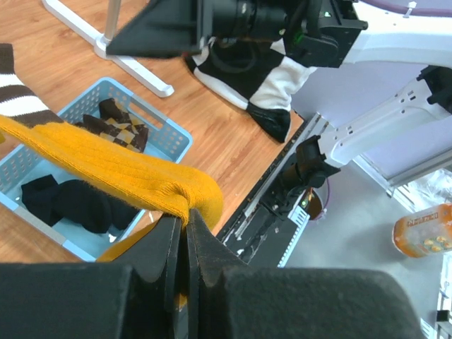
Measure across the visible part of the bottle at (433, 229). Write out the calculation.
Real span ≈ 10.0 cm
Edge pixels: (429, 208), (439, 252)
Apparent span = √((439 - 429)² + (252 - 208)²) = 45 px
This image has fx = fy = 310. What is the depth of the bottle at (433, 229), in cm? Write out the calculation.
Depth = focal length · real span / apparent span = 310 · 10.0 / 45 = 68.9 cm
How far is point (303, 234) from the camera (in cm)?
68.1
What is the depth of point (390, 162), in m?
0.861
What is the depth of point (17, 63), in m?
0.609
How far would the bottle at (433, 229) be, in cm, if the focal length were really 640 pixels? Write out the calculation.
Depth = focal length · real span / apparent span = 640 · 10.0 / 45 = 142.2 cm
